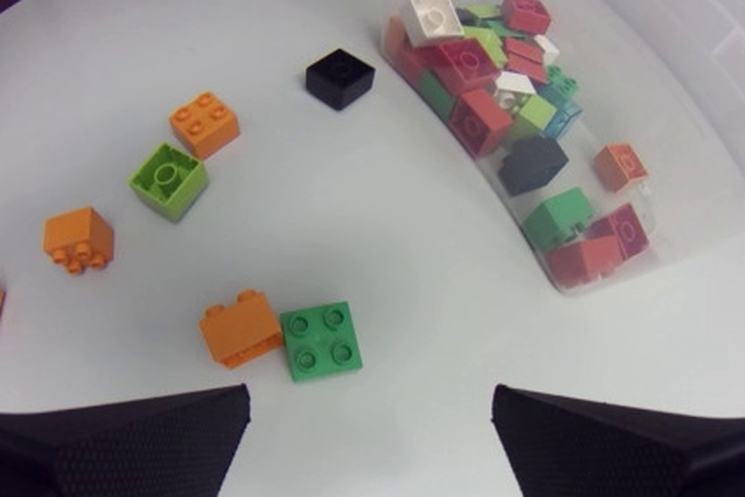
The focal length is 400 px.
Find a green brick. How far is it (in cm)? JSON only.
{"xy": [326, 340], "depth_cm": 17.5}
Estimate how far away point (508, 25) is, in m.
0.15
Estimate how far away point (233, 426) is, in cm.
10.6
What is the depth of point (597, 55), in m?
0.11
